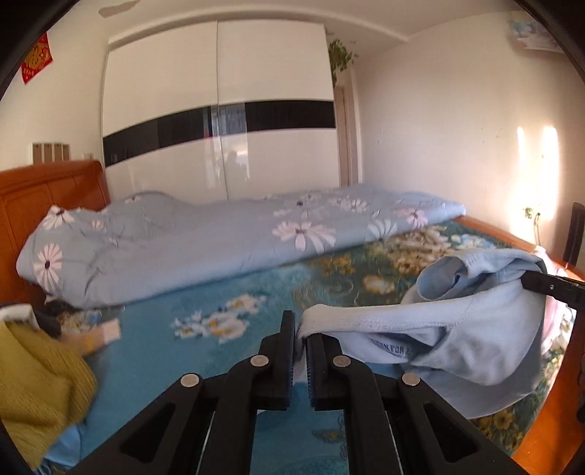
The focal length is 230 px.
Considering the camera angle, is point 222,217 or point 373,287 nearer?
point 373,287

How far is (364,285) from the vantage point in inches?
20.83

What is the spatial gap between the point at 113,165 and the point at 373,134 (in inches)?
129.62

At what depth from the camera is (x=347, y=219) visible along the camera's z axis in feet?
2.765

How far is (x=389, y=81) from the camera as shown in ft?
6.968

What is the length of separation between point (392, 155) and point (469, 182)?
126.5 cm

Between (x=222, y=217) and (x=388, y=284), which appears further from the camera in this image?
(x=222, y=217)

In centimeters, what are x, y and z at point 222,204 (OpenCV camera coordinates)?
(-47.7, -33.9, 138.3)

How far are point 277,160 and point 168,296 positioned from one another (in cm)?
156.0

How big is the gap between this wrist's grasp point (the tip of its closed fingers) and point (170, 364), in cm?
36.4

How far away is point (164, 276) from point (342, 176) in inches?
142.19

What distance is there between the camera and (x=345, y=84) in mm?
2885

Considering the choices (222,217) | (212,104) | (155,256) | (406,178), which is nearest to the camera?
(155,256)

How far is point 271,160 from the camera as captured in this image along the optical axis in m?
1.777

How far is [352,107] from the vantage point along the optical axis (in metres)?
3.001

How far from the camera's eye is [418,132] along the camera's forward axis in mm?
2084

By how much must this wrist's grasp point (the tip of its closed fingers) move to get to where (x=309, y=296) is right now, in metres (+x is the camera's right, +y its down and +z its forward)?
(0.032, 0.058, 0.385)

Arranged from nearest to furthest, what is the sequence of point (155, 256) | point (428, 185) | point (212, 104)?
1. point (155, 256)
2. point (212, 104)
3. point (428, 185)

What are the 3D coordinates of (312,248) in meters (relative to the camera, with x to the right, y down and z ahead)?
(0.050, -0.026, 0.684)

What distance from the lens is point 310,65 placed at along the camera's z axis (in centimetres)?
149.9

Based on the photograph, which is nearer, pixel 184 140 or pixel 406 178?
pixel 184 140

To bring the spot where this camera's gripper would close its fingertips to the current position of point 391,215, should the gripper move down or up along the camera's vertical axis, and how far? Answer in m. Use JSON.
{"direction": "up", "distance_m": 0.199}

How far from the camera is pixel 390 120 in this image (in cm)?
243.7

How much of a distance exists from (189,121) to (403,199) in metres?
1.682

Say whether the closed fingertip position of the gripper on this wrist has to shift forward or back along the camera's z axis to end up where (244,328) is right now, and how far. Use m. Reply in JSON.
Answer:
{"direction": "forward", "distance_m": 0.307}

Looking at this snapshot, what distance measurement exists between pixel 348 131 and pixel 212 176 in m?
2.706

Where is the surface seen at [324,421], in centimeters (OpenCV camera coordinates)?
(3.8, 21.8, 23.8)
